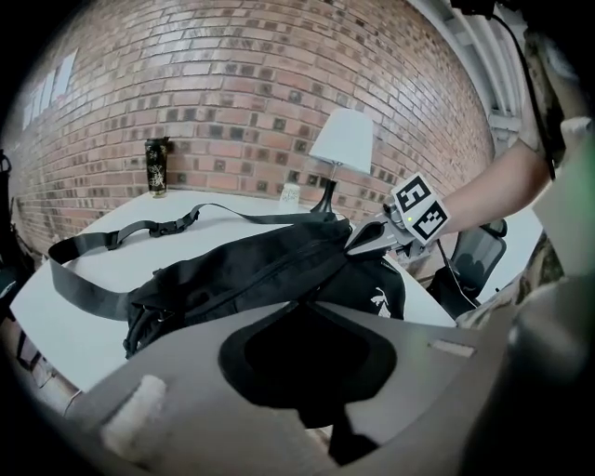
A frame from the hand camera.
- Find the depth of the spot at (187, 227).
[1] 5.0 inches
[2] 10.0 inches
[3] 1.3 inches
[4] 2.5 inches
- [2] 10.0 inches
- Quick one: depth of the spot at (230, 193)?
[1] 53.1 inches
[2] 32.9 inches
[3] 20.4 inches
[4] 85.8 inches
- [3] 20.4 inches
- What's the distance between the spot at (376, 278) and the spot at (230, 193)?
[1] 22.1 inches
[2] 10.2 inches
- [1] 22.1 inches
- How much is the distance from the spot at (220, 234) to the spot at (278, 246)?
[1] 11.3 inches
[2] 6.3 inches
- [2] 6.3 inches
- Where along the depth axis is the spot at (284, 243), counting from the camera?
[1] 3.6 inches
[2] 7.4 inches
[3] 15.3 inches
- [2] 7.4 inches
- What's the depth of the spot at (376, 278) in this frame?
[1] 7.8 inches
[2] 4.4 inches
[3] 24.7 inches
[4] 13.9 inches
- [1] 7.8 inches
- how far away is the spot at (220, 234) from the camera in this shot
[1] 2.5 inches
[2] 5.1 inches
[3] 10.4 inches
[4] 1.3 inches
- [3] 10.4 inches
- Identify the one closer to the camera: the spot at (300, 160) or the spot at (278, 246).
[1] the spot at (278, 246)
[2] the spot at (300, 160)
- [1] the spot at (278, 246)
